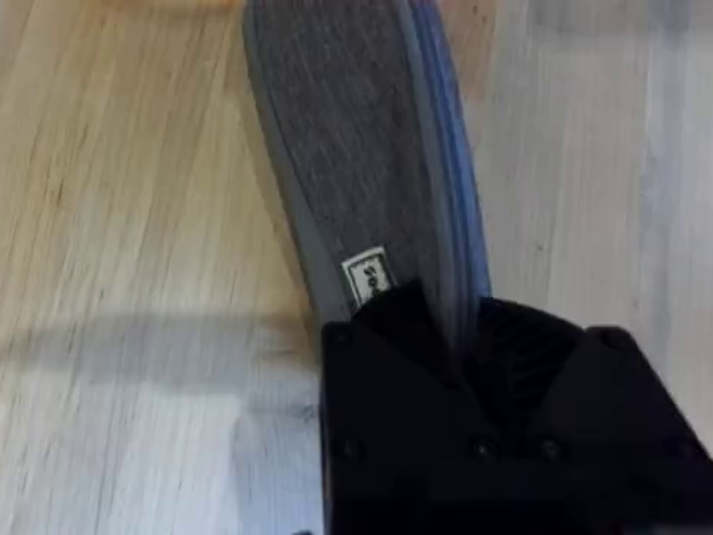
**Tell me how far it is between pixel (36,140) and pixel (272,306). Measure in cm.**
13.3 cm

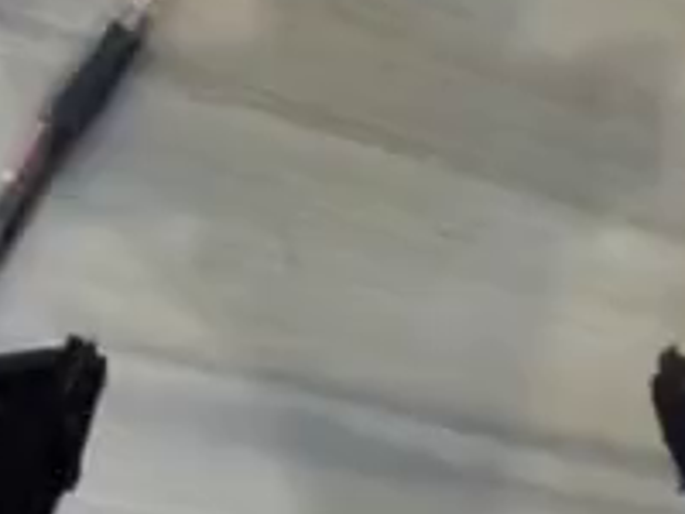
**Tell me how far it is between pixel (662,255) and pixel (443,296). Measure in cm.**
8.1 cm

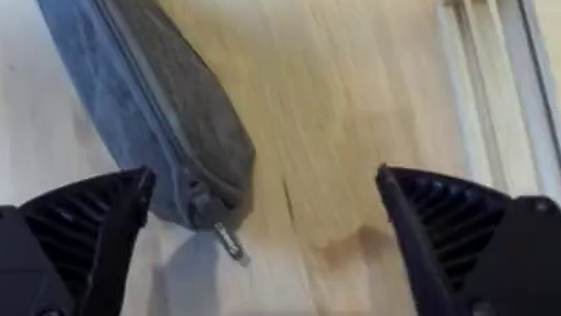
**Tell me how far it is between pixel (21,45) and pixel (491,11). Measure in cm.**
33.3 cm

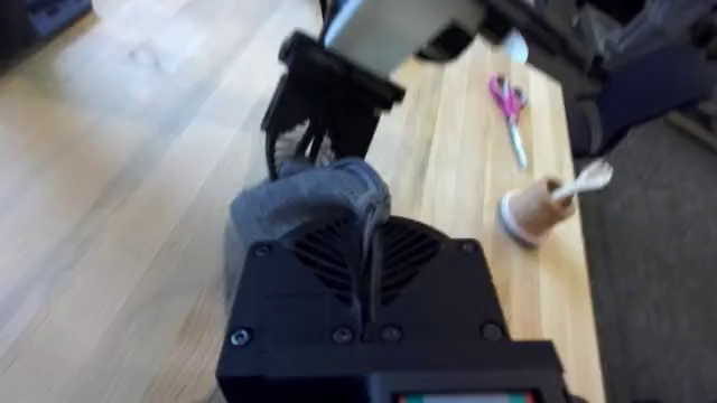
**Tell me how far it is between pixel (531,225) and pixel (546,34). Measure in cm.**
32.8 cm

